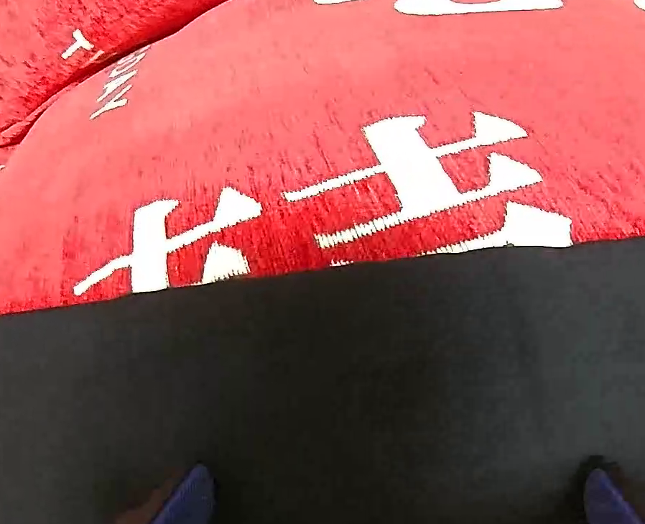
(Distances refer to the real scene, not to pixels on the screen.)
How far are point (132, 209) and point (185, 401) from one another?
4.11 inches

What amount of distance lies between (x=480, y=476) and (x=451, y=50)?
0.20 m

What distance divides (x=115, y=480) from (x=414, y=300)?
10.9 centimetres

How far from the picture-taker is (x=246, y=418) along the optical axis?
0.12 meters

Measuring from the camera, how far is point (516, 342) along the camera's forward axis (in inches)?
4.42

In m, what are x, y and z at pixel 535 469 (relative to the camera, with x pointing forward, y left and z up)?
(0.094, -0.054, -0.052)

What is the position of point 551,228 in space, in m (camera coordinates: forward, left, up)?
(0.132, -0.074, 0.013)

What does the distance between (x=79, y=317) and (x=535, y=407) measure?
0.16 meters

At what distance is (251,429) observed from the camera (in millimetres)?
116

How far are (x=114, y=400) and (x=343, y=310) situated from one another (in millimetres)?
82

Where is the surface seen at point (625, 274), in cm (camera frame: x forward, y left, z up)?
(11.5, -9.4, -0.1)

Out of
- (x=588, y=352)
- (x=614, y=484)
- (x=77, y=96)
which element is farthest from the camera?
(x=77, y=96)

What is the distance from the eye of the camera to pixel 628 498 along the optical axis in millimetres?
70

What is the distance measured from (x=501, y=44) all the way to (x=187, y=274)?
0.19 meters

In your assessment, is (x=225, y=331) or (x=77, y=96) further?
(x=77, y=96)

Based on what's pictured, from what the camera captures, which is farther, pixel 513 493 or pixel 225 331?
pixel 225 331

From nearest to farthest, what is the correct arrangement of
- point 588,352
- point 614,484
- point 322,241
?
point 614,484 → point 588,352 → point 322,241

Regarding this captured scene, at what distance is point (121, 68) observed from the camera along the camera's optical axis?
0.33m

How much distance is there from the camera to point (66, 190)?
0.23 m

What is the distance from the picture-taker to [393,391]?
11.3cm

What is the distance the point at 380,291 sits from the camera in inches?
5.05

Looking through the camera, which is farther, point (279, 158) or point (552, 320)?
point (279, 158)

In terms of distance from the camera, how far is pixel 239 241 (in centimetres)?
16.0
